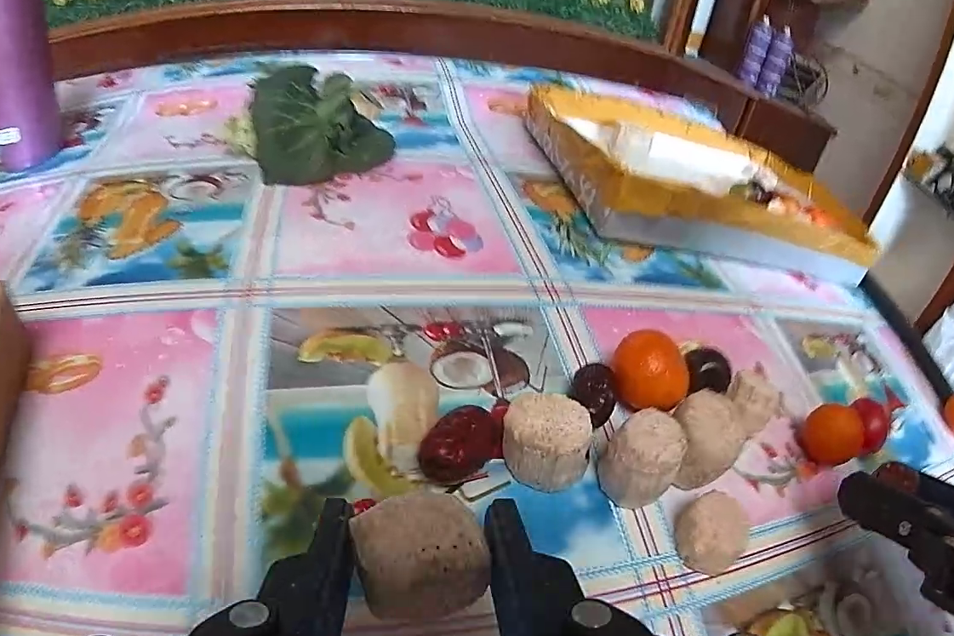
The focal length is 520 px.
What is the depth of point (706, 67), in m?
1.125
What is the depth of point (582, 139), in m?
0.293
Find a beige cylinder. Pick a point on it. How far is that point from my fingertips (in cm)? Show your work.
Where the fingertips would meet: pixel (419, 513), depth ~ 13.1 cm
Beige cylinder: pixel (425, 558), depth ~ 9.9 cm
Ahead = object depth - fingertip depth = 9.9 - 13.1 = -3.2 cm
Right of the fingertips ~ 0.1 cm
Down from the fingertips ~ 0.1 cm
Straight-line distance = sqrt(ahead**2 + right**2 + down**2) = sqrt((-3.2)**2 + 0.1**2 + 0.1**2) = 3.2 cm
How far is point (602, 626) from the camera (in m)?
0.071
